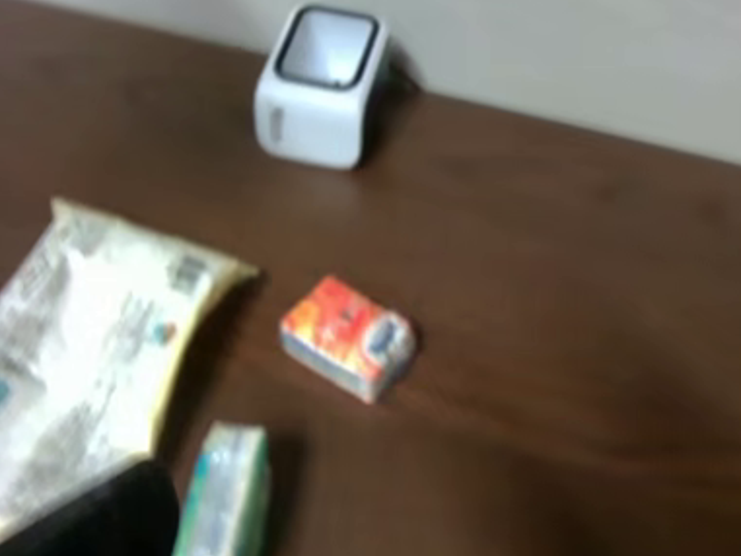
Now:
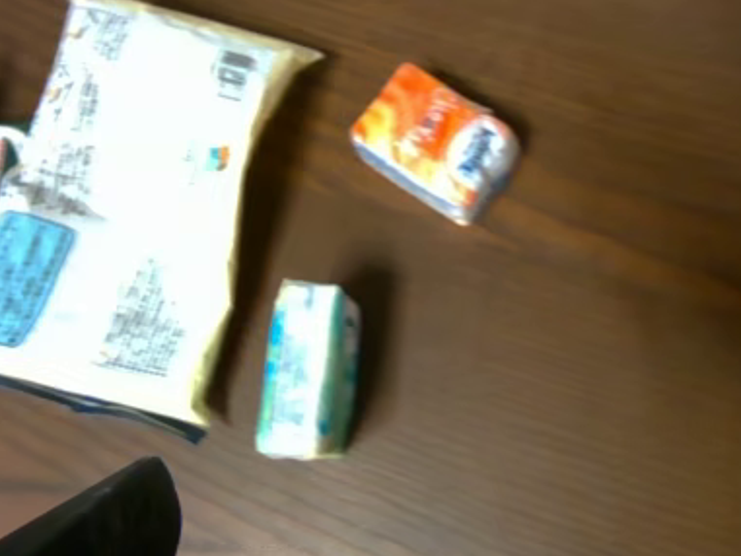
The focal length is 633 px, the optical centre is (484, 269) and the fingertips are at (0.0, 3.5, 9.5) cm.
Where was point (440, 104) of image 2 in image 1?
[356, 304]
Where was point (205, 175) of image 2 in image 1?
[148, 348]
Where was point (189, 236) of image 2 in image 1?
[122, 397]
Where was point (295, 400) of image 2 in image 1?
[213, 527]
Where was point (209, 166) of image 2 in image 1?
[153, 340]
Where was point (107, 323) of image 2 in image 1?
[20, 472]
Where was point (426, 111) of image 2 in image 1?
[345, 308]
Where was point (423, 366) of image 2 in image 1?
[326, 523]
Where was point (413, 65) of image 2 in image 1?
[335, 277]
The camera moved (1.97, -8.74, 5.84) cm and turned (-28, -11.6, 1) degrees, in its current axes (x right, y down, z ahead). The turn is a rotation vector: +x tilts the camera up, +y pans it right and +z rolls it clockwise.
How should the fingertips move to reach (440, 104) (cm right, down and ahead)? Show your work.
Match in image 1: (356, 304)
Lens distortion: small
With the camera's turn undone = (356, 304) rotated by (28, 11.6, -1) degrees = (480, -21)
Shift in y = -21 − 104 = -125 px
Pixels from centre = -21 − 269 = -290 px
Depth = (focal length × move down − pixels from centre × move ahead) / shift = (633 × (-8.74) − (-290) × 5.84) / (-125) = (-5532.42 − (-1693.6)) / (-125) = -3838.82 / (-125) = 30.7 cm
Right of the camera = (x − centre x) × depth / focal length = (440 − 484) × 30.7 / 633 = -2.1 cm
Down from the camera = (y − centre y) × depth / focal length = (104 − 269) × 30.7 / 633 = -8.0 cm
Offset = (right, down, depth) − fingertips = (-2.1, -8.0, 30.7) − (0.0, 3.5, 9.5) = (-2.1, -11.5, 21.2) cm
Would closing now pinch that exact spot? no
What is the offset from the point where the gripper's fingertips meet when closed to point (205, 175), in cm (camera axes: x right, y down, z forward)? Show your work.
Match in image 1: (148, 348)
Lens distortion: small
With the camera's turn undone = (148, 348) rotated by (28, 11.6, -1) degrees = (285, 38)
Shift in y = 38 − 175 = -137 px
Pixels from centre = 38 − 269 = -231 px
Depth = (focal length × move down − pixels from centre × move ahead) / shift = (633 × (-8.74) − (-231) × 5.84) / (-137) = (-5532.42 − (-1349.04)) / (-137) = -4183.38 / (-137) = 30.5 cm
Right of the camera = (x − centre x) × depth / focal length = (205 − 484) × 30.5 / 633 = -13.4 cm
Down from the camera = (y − centre y) × depth / focal length = (175 − 269) × 30.5 / 633 = -4.5 cm
Offset = (right, down, depth) − fingertips = (-13.4, -4.5, 30.5) − (0.0, 3.5, 9.5) = (-13.4, -8.0, 21.0) cm
Would closing now pinch that exact spot? no
